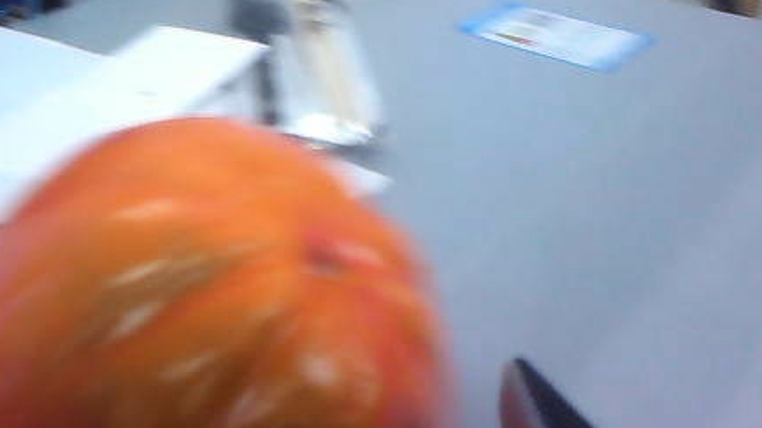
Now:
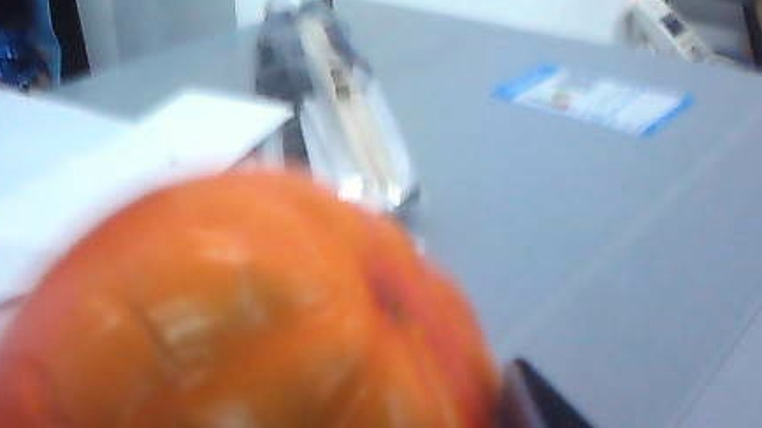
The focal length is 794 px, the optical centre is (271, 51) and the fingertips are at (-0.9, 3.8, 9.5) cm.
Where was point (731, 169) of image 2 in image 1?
[684, 104]
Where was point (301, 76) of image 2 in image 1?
[274, 10]
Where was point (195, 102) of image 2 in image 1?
[170, 37]
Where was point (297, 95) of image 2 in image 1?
[272, 29]
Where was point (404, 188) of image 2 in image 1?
[374, 121]
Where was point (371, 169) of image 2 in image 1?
[342, 102]
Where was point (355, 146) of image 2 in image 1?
[327, 80]
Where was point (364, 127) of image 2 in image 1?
[336, 61]
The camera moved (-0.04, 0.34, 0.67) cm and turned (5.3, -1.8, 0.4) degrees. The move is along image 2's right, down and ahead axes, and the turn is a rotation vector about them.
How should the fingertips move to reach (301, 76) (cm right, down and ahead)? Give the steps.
Same point in image 1: (274, 10)
Lens distortion: small
Without the rotation = (274, 10) rotated by (-5.3, 1.8, -0.4) degrees = (299, 83)
Shift in y = 83 - 76 = 7 px, too small to triangulate
Estimated depth ≈ 34.0 cm
Right of the camera = (x - centre x) · depth / focal length = (301 - 271) · 34.0 / 794 = 1.3 cm
Down from the camera = (y - centre y) · depth / focal length = (76 - 51) · 34.0 / 794 = 1.1 cm
From the fingertips = (right, down, depth) - fingertips = (1.3, 1.1, 34.0) - (-0.9, 3.8, 9.5) = (2.2, -2.7, 24.5) cm
Would the fingertips close on that exact spot? no
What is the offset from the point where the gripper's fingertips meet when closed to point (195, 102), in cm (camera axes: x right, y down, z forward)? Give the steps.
Same point in image 1: (170, 37)
Lens distortion: small
Without the rotation = (170, 37) rotated by (-5.3, 1.8, -0.4) degrees = (195, 111)
Shift in y = 111 - 102 = 9 px, too small to triangulate
Estimated depth ≈ 31.8 cm
Right of the camera = (x - centre x) · depth / focal length = (195 - 271) · 31.8 / 794 = -3.0 cm
Down from the camera = (y - centre y) · depth / focal length = (102 - 51) · 31.8 / 794 = 2.0 cm
From the fingertips = (right, down, depth) - fingertips = (-3.0, 2.0, 31.8) - (-0.9, 3.8, 9.5) = (-2.1, -1.8, 22.3) cm
Would the fingertips close on that exact spot? no
